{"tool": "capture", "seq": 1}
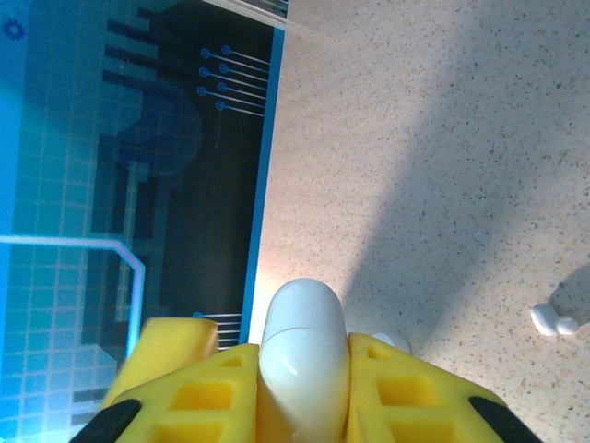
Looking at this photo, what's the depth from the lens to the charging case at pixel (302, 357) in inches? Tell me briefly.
About 2.9 in.
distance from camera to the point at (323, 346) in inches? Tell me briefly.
3.0 in or so.
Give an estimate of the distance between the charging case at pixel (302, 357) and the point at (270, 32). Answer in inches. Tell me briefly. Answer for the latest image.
Roughly 32.0 in in a straight line.
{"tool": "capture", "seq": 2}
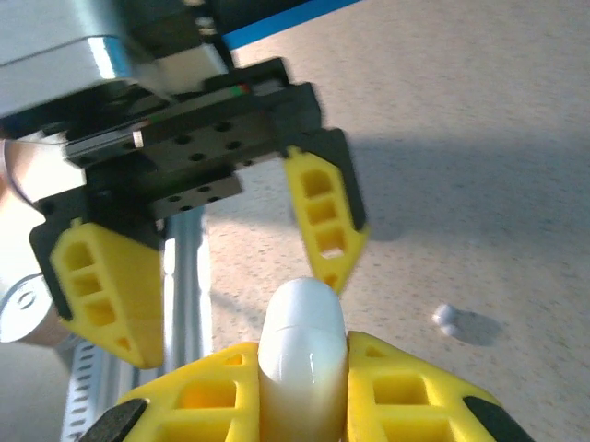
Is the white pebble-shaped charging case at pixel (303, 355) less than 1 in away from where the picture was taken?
No
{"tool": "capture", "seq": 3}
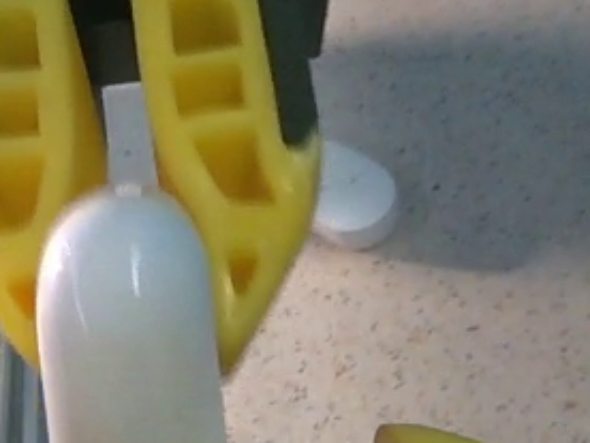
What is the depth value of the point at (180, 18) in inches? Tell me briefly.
Somewhere near 5.0 in.
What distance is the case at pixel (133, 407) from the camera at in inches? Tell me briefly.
I'd estimate 3.8 in.
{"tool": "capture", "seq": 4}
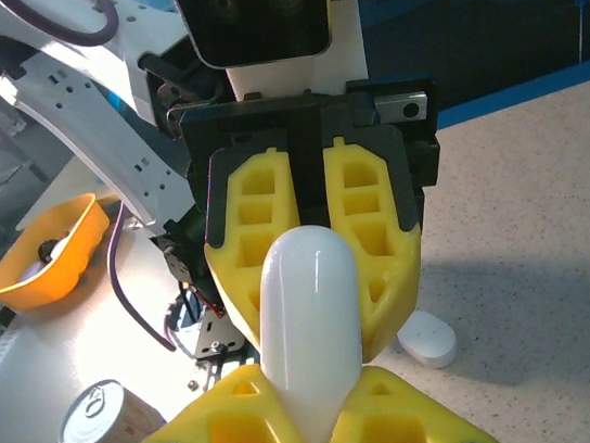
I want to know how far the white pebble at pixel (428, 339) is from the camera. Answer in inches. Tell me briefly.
14.9 in from the camera.
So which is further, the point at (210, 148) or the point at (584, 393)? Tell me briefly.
The point at (584, 393) is farther.
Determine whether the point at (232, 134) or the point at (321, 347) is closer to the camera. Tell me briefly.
The point at (321, 347) is closest.
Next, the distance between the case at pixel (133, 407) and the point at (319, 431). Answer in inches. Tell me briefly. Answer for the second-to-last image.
Approximately 11.2 in.
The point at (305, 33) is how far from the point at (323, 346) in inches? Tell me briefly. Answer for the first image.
I get 25.4 in.
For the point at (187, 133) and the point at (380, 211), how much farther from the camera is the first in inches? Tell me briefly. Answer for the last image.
By about 1.5 in.
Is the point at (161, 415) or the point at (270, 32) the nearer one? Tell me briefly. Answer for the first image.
The point at (161, 415) is closest.
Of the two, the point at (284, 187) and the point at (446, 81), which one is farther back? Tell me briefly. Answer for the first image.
The point at (284, 187).
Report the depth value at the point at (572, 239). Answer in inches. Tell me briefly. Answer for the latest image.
Maybe 16.6 in.
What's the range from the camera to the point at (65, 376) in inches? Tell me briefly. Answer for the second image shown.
Estimated at 16.0 in.
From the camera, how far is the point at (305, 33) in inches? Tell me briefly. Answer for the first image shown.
The camera is 24.3 in from the point at (305, 33).
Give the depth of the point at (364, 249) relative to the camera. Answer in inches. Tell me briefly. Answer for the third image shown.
Estimated at 16.0 in.
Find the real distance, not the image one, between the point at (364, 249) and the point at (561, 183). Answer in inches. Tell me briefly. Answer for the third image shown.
~3.6 in
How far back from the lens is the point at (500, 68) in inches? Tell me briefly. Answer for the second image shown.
Depth: 17.4 in.
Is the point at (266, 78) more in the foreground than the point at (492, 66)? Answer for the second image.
Yes
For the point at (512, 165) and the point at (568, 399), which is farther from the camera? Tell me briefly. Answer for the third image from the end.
I think the point at (512, 165).
